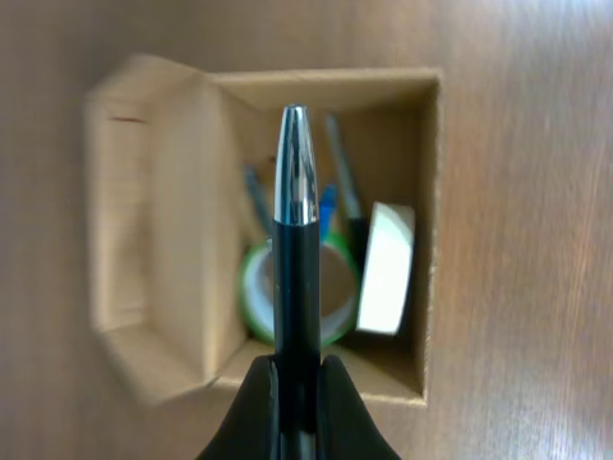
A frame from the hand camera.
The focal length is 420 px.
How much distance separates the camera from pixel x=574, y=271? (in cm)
31.8
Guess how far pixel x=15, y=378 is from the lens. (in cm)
41.5
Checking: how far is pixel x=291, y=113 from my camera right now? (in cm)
7.7
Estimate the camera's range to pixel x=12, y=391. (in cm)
41.7
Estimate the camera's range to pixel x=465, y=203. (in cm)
32.6
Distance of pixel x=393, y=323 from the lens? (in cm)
24.4
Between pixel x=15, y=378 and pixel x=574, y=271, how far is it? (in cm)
52.4
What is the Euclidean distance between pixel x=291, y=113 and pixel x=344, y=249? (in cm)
22.9
